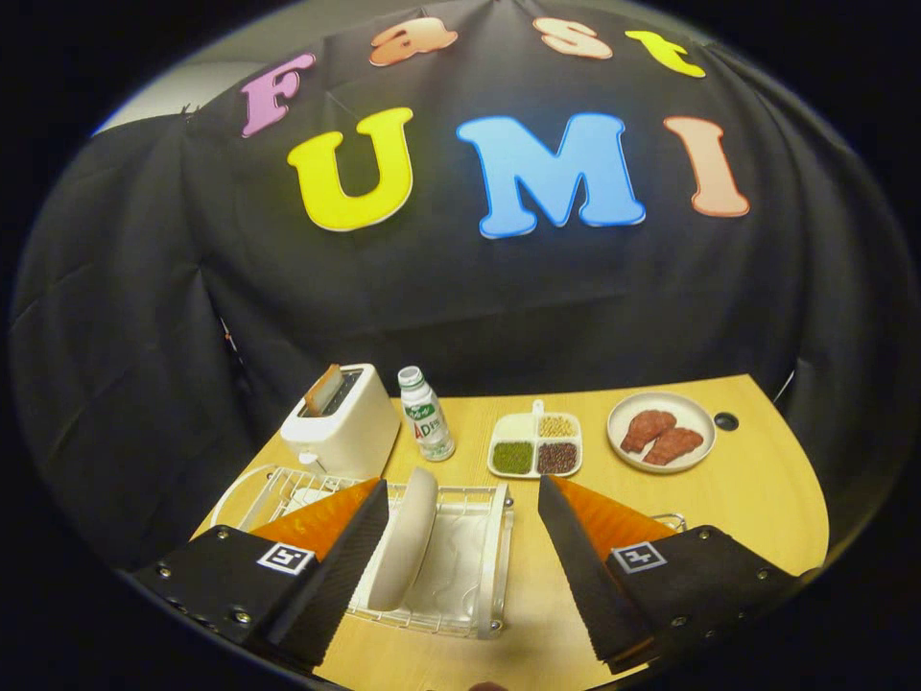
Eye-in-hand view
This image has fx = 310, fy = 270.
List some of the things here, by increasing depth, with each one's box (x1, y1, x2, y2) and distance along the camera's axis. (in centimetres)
1. brown meat piece: [643, 427, 704, 466], 41.8 cm
2. white toaster: [280, 364, 401, 480], 44.2 cm
3. blue letter: [457, 113, 646, 238], 44.7 cm
4. white bottle: [397, 366, 455, 462], 46.7 cm
5. white plate: [607, 392, 717, 474], 47.2 cm
6. brown meat piece: [621, 410, 676, 453], 47.5 cm
7. bread slice: [304, 364, 343, 417], 47.9 cm
8. white divided tray: [487, 399, 582, 479], 55.3 cm
9. yellow letter: [287, 107, 413, 231], 55.9 cm

